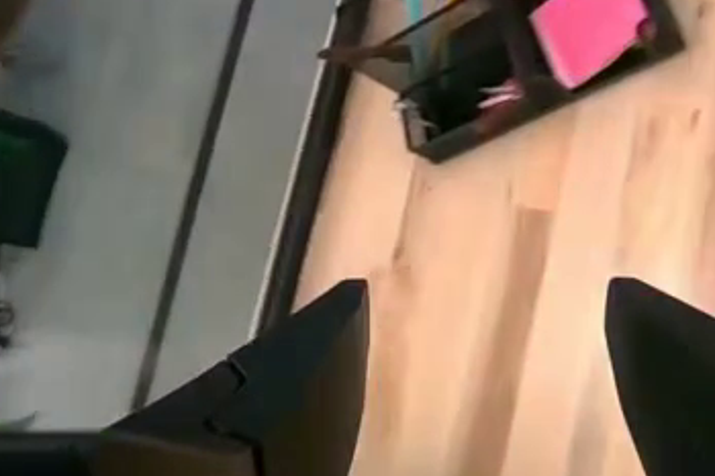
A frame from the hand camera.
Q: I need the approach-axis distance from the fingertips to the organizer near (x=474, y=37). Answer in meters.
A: 0.405 m more.
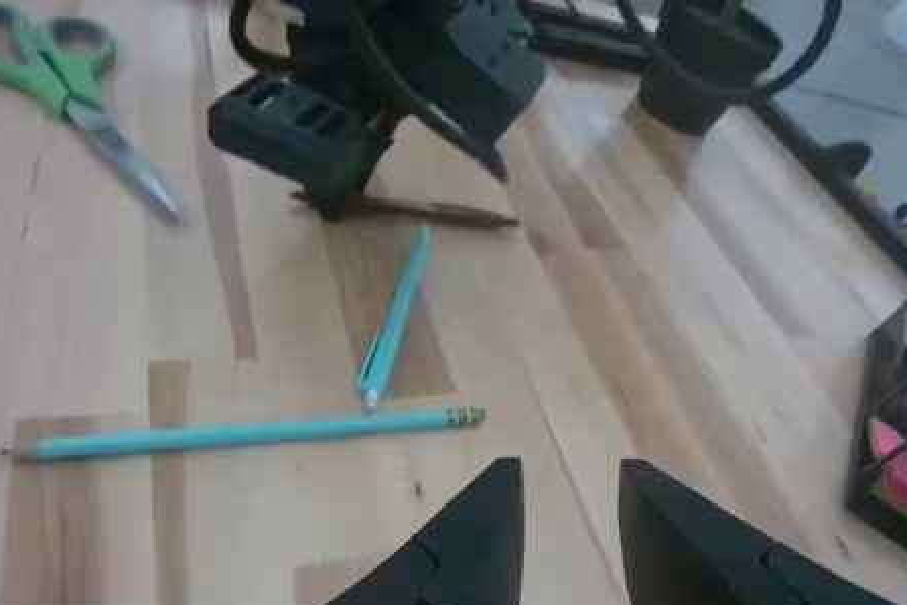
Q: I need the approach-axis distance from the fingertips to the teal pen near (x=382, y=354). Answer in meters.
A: 0.205 m more.
